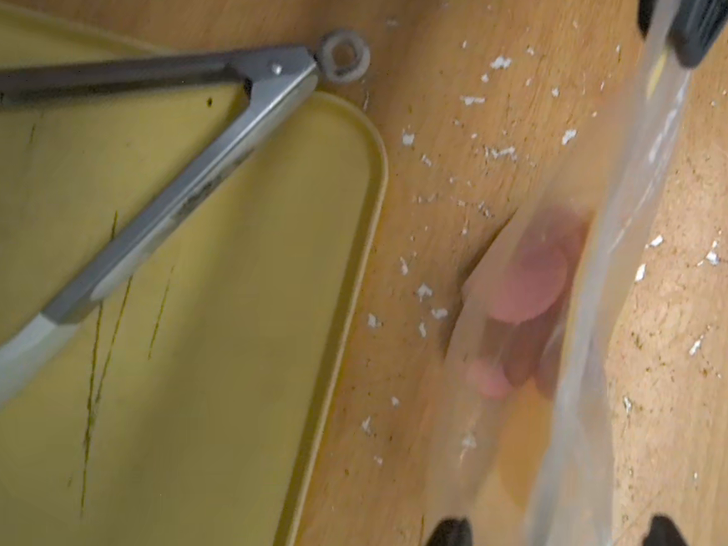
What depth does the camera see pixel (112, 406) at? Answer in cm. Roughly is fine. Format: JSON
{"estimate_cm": 28}
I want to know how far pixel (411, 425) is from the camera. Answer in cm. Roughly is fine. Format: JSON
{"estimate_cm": 27}
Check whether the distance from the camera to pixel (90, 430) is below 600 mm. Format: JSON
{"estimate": true}
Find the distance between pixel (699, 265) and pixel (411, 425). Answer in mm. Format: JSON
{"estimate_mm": 164}
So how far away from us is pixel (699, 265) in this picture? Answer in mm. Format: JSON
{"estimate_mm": 259}
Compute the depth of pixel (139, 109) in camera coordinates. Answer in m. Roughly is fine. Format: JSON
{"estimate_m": 0.29}
